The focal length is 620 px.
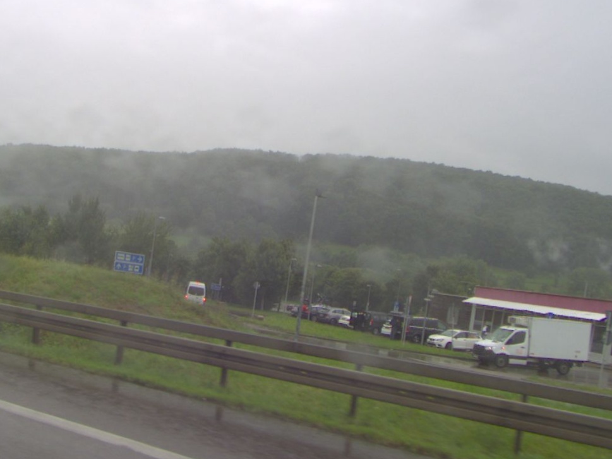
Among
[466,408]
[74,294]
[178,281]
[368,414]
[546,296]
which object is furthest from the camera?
[546,296]

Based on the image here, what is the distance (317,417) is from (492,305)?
171 feet

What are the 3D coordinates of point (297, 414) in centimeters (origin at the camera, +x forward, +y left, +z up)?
(796, 11, -229)

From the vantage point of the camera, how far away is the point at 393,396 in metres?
7.96

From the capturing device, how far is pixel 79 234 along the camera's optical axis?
57.5 m

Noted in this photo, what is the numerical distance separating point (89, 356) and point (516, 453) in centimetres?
661

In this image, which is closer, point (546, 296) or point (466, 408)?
point (466, 408)

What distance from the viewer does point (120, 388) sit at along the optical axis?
853 cm

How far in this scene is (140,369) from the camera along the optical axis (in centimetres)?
964

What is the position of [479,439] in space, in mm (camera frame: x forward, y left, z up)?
(7976, -2105, -2502)

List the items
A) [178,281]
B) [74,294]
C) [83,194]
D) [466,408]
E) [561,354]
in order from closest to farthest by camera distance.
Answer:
[466,408]
[74,294]
[178,281]
[561,354]
[83,194]

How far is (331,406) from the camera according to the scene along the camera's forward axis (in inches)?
399

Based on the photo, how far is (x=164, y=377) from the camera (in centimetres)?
922

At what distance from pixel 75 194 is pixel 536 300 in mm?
42397

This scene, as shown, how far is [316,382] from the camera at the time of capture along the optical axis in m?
8.34

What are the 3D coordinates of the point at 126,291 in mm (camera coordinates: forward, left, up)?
(14803, 4393, -1437)

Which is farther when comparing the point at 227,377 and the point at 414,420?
the point at 414,420

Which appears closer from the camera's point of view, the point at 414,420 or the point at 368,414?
the point at 368,414

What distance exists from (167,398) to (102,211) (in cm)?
5364

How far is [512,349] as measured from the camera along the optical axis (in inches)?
1446

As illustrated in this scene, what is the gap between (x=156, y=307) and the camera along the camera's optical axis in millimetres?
14455

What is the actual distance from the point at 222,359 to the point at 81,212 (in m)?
53.8

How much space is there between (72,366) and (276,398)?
3.34 metres
